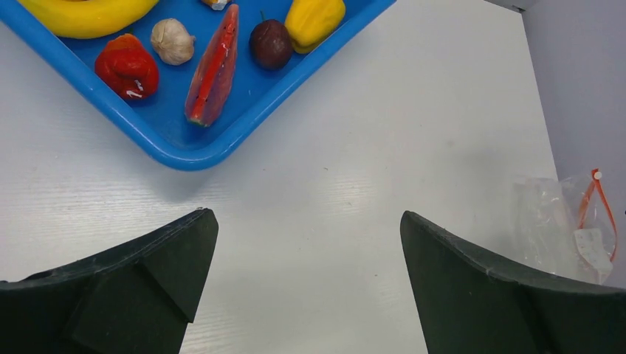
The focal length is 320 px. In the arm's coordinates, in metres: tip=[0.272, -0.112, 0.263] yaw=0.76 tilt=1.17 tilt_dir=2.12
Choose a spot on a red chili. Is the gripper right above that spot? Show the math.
Red chili: pixel (127, 69)
Going straight down, the gripper lands at: (220, 240)
Error right in the picture ≈ -0.110 m
Error up in the picture ≈ 0.157 m
Picture right, in the arm's axes = (cos(yaw), sin(yaw)) = (cos(0.76), sin(0.76)) = (0.725, 0.689)
Picture up, in the arm's axes = (-sin(yaw), cos(yaw)) = (-0.689, 0.725)
Move = error right * picture right + error up * picture up = -0.110 * (0.725, 0.689) + 0.157 * (-0.689, 0.725) = (-0.188, 0.038) m
New position = tip + move = (0.272, -0.112) + (-0.188, 0.038) = (0.084, -0.074) m
Length of the move = sqrt((-0.188)^2 + 0.038^2) = 0.192 m
Lined up (within 0.02 m)? 0.192 >= 0.02, so no
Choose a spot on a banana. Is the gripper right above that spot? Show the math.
Banana: pixel (88, 18)
Going straight down, the gripper lands at: (220, 240)
Error right in the picture ≈ -0.153 m
Error up in the picture ≈ 0.213 m
Picture right, in the arm's axes = (cos(yaw), sin(yaw)) = (cos(0.76), sin(0.76)) = (0.725, 0.689)
Picture up, in the arm's axes = (-sin(yaw), cos(yaw)) = (-0.689, 0.725)
Move = error right * picture right + error up * picture up = -0.153 * (0.725, 0.689) + 0.213 * (-0.689, 0.725) = (-0.258, 0.049) m
New position = tip + move = (0.272, -0.112) + (-0.258, 0.049) = (0.014, -0.063) m
Length of the move = sqrt((-0.258)^2 + 0.049^2) = 0.263 m
Lined up (within 0.02 m)? 0.263 >= 0.02, so no
